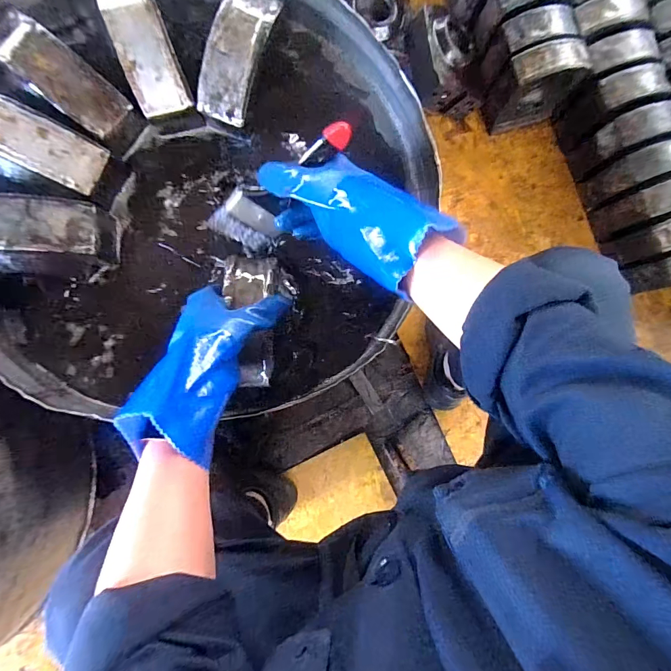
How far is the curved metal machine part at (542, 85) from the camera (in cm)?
82.1
